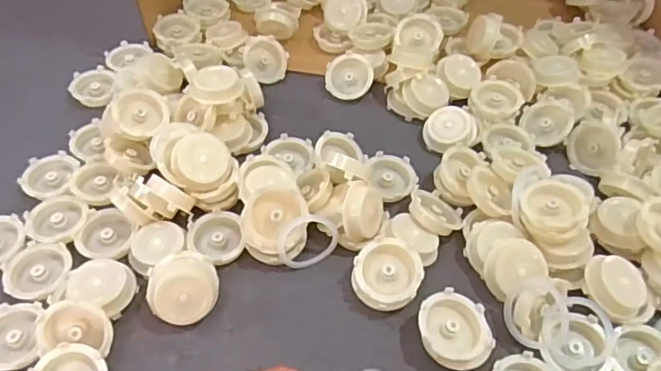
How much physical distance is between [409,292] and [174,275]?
0.665 ft

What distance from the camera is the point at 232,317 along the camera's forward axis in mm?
482

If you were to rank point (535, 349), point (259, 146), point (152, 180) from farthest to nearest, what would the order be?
point (259, 146)
point (152, 180)
point (535, 349)

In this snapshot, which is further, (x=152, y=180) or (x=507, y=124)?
(x=507, y=124)

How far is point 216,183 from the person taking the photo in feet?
1.764

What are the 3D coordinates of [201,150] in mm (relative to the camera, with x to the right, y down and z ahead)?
(-126, -35, 527)

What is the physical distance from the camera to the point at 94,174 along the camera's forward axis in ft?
1.862

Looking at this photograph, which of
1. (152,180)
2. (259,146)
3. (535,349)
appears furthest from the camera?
(259,146)

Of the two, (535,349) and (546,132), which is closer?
(535,349)

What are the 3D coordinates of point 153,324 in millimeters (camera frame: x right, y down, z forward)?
(-156, 122, 473)

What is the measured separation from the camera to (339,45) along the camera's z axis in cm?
72.4

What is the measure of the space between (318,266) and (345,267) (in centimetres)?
2.5

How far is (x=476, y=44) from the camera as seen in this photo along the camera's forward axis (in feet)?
2.270

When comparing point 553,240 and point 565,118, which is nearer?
point 553,240

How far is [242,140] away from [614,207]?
15.33 inches

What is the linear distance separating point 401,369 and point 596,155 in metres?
0.331

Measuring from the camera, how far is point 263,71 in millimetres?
684

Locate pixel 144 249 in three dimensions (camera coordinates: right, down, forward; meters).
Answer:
(-0.174, 0.060, 0.504)

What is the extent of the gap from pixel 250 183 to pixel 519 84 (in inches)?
13.70

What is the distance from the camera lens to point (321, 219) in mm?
504

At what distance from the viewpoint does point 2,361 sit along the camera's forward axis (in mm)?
442

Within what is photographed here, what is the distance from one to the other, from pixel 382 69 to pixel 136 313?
1.341ft

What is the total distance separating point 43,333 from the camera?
0.440m
